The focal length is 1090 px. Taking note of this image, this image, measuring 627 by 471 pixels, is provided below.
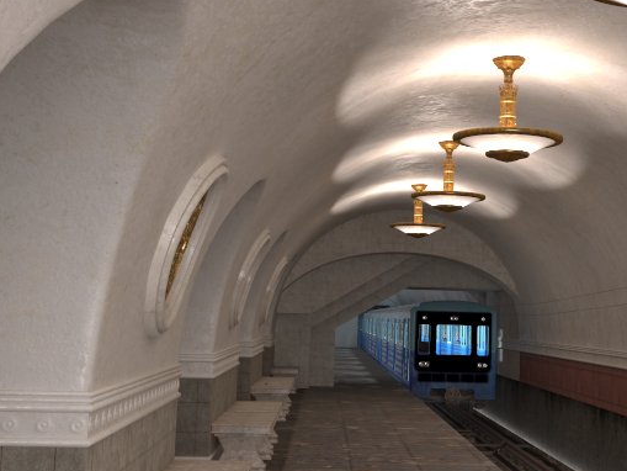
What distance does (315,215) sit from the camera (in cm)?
1815

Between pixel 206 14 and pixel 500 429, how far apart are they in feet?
77.6

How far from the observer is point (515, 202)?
1810 centimetres

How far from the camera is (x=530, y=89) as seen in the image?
11.0 meters

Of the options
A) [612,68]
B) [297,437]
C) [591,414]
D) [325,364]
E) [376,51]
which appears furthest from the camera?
[325,364]

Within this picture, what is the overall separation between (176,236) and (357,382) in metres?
21.8

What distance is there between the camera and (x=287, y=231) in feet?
53.5

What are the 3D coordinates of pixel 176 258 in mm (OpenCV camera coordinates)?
(-899, 146, 7417)

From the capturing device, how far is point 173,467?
8.24 m

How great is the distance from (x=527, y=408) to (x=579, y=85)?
1495 centimetres

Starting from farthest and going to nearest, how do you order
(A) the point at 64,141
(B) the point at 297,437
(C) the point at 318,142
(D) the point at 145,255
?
(B) the point at 297,437 → (C) the point at 318,142 → (D) the point at 145,255 → (A) the point at 64,141

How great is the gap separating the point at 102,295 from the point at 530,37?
4.94 m

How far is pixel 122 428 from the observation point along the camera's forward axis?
6.34 m

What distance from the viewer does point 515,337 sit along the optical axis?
83.4ft

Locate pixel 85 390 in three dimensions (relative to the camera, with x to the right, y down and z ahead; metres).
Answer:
(-1.10, 0.74, 5.52)

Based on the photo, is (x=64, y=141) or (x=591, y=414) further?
(x=591, y=414)

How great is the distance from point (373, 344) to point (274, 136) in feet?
127

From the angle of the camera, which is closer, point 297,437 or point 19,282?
point 19,282

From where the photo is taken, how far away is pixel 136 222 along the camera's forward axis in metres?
5.74

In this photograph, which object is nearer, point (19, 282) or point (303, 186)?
point (19, 282)

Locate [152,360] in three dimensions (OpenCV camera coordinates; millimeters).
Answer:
(-1047, 814, 7398)

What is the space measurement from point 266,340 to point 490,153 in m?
14.3

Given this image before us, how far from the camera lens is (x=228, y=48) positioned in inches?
216
